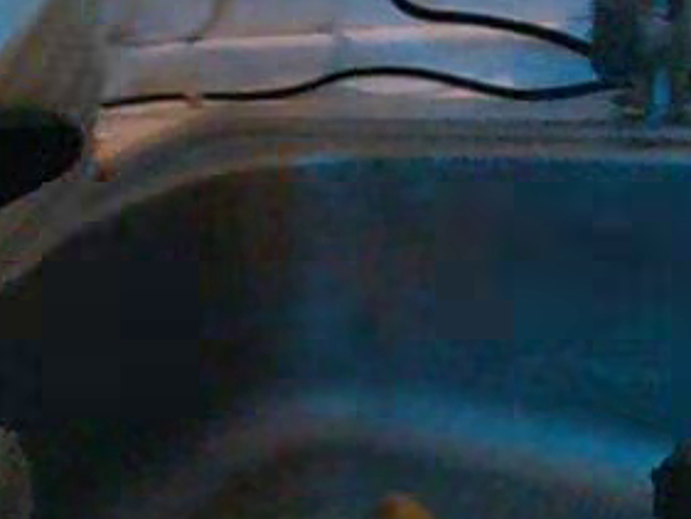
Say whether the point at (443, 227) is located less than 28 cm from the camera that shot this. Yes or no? no
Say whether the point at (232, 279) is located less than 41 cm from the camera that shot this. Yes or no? no
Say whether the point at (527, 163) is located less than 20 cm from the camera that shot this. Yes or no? no
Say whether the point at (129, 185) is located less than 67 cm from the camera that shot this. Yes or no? yes
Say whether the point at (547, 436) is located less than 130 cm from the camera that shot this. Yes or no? yes
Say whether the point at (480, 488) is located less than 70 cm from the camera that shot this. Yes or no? yes
